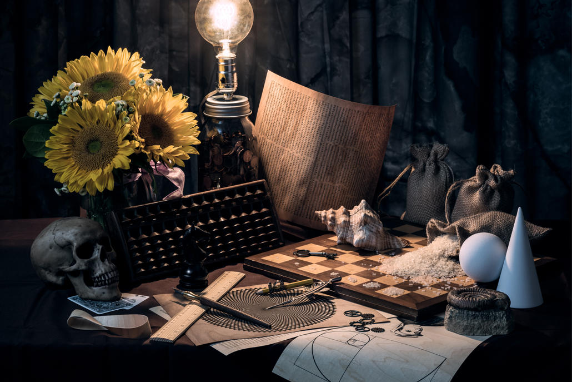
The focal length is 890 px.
What's the camera depth reading for the burlap sack at <483, 224>?
Answer:
Along the camera's viewing axis, the burlap sack at <483, 224> is 5.6 feet out.
What's the camera depth reading for the white cone at <520, 269>?
Answer:
Along the camera's viewing axis, the white cone at <520, 269> is 5.0 feet out.
What's the camera depth reading for the bouquet of sunflowers at <106, 124>?
Answer:
Along the camera's viewing axis, the bouquet of sunflowers at <106, 124> is 5.2 feet out.
